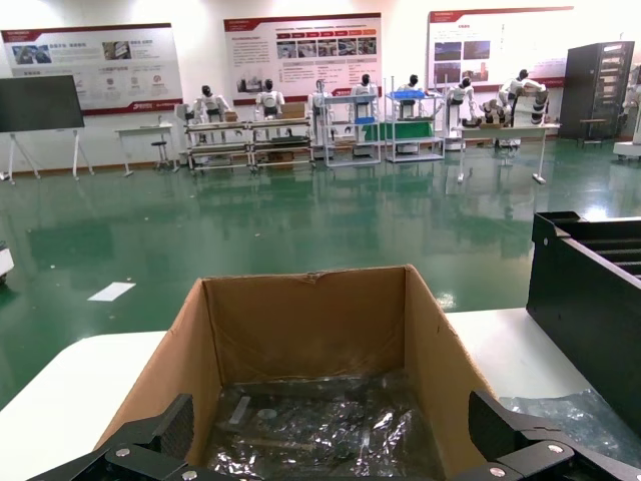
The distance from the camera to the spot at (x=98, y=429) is 43 cm.
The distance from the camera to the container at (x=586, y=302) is 46 cm.
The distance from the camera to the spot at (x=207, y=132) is 644 cm.
